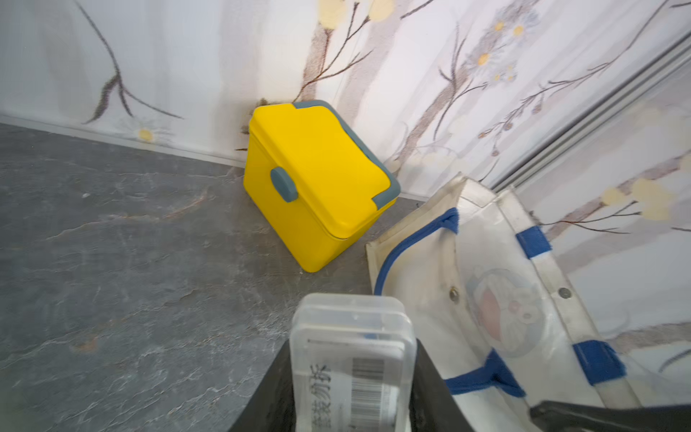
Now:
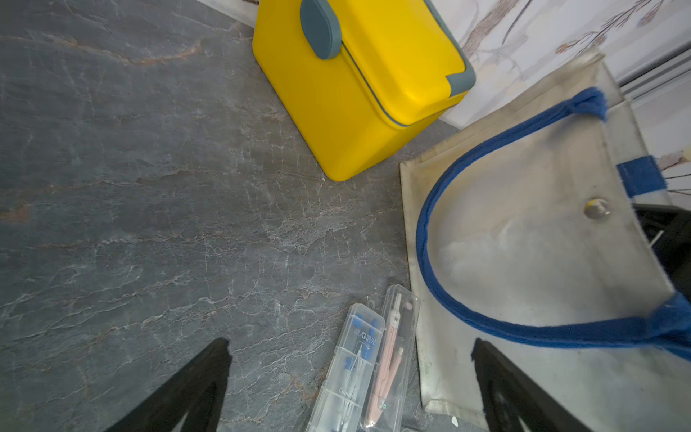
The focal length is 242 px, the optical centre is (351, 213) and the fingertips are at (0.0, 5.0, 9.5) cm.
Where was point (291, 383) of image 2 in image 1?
out of view
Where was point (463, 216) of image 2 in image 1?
[401, 294]
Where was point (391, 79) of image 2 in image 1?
[329, 215]
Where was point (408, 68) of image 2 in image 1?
[339, 205]
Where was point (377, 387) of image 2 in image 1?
out of view
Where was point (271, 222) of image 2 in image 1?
[260, 317]
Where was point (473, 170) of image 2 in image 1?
[404, 258]
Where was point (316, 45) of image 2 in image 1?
[282, 194]
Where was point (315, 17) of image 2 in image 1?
[279, 180]
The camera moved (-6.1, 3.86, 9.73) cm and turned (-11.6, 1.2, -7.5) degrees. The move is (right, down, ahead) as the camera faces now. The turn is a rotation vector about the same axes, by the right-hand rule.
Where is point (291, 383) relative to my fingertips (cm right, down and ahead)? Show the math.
Same point in image 1: out of view, so can't triangulate
Estimated depth ≈ 21.7 cm
Right of the camera ≈ -5.4 cm
Down from the camera ≈ 14.3 cm
From the fingertips = (right, down, depth) - fingertips = (-5.4, 14.3, 21.7) - (0.0, 5.0, 9.5) = (-5.4, 9.3, 12.2) cm
Between the fingers? no
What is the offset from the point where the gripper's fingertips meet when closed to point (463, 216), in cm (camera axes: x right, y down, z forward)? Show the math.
Same point in image 1: (401, 294)
Lens distortion: small
Corrected for the turn = (401, 294) rotated by (11.6, -1.2, 7.5) degrees = (386, 247)
Shift in x = 386 - 463 = -77 px
Pixels from centre = 386 - 351 = 35 px
Depth = (focal length × move right - pixels from centre × move ahead) / shift = (242 × (-6.1) - 35 × 9.73) / (-77) = (-1476.2 - 340.55) / (-77) = -1816.75 / (-77) = 23.6 cm
Right of the camera = (x - centre x) × depth / focal length = (463 - 351) × 23.6 / 242 = 10.9 cm
Down from the camera = (y - centre y) × depth / focal length = (216 - 213) × 23.6 / 242 = 0.3 cm
From the fingertips = (right, down, depth) - fingertips = (10.9, 0.3, 23.6) - (0.0, 5.0, 9.5) = (10.9, -4.7, 14.1) cm
Between the fingers? no
